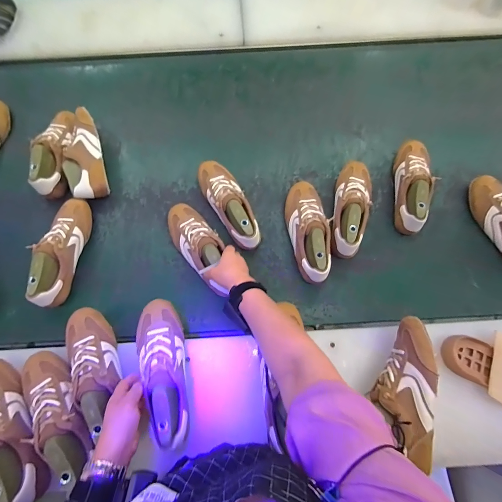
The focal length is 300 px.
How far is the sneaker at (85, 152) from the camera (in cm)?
76.3
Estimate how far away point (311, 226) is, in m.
0.661
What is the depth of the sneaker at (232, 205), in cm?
72.7
